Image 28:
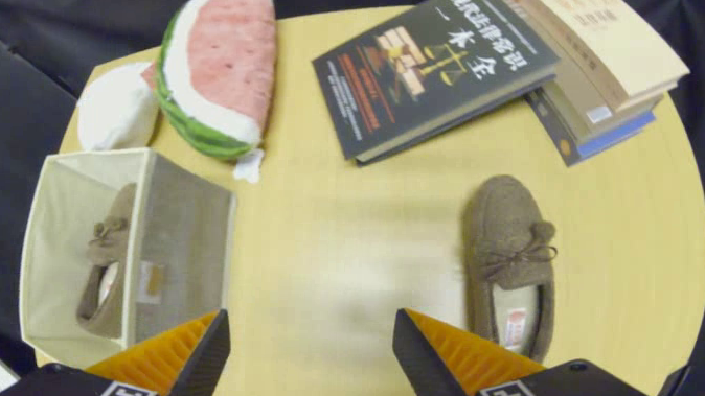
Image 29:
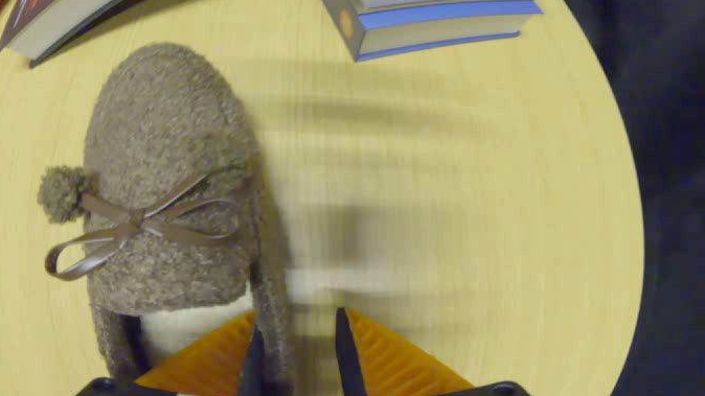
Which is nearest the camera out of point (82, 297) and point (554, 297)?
point (82, 297)
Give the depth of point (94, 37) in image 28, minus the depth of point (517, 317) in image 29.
34.6 cm
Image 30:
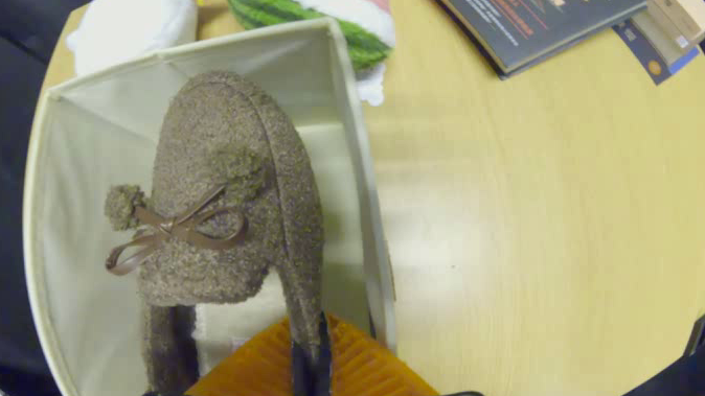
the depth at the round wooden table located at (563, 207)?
approx. 28.4 cm
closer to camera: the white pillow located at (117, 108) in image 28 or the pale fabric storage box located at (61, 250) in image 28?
the pale fabric storage box
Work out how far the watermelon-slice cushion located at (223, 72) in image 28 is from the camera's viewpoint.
approx. 34.3 cm
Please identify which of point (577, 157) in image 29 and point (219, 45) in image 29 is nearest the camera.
point (219, 45) in image 29
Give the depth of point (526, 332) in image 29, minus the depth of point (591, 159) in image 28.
-17.4 cm
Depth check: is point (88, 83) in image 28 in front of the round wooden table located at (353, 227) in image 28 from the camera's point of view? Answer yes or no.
no
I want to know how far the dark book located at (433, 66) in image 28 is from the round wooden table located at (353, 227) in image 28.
approx. 22.8 cm
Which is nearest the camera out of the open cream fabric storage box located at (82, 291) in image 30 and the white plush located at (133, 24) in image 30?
the open cream fabric storage box
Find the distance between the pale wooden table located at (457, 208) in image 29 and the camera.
approx. 20.1 cm
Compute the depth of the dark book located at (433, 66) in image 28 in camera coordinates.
approx. 34.3 cm
